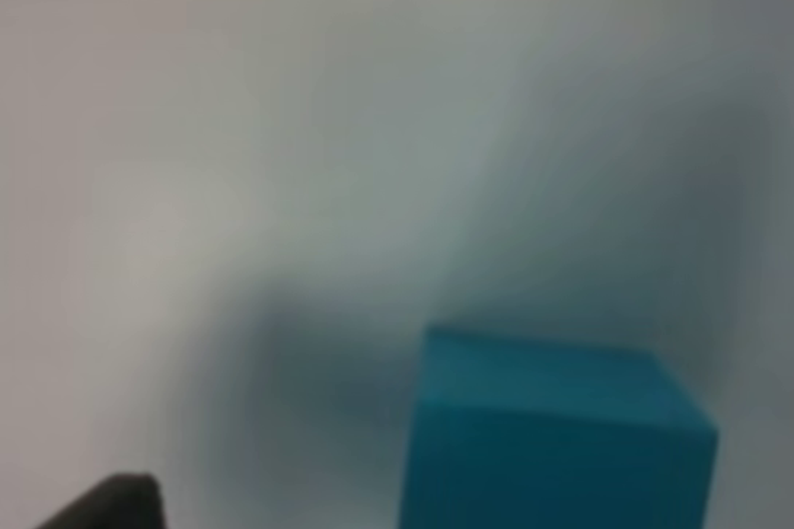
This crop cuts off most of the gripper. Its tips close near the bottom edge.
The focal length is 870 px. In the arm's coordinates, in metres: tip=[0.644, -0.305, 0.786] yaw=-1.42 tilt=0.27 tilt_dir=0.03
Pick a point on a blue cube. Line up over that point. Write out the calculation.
Blue cube: at (547, 493)
Spot straight below the gripper: (497, 520)
Offset right in the picture ≈ 0.005 m
Offset up in the picture ≈ 0.008 m
Picture right, in the arm's axes = (cos(yaw), sin(yaw)) = (cos(-1.42), sin(-1.42)) = (0.150, -0.989)
Picture up, in the arm's axes = (-sin(yaw), cos(yaw)) = (0.989, 0.150)
Move = offset right × picture right + offset up × picture up = 0.005 × (0.150, -0.989) + 0.008 × (0.989, 0.150) = (0.009, -0.004) m
Goal = tip + move = (0.644, -0.305) + (0.009, -0.004) = (0.653, -0.309) m
Length of the move = √(0.009² + (-0.004)²) = 0.010 m
Lined up to begin with (within 0.02 m)? 0.010 < 0.02, so yes
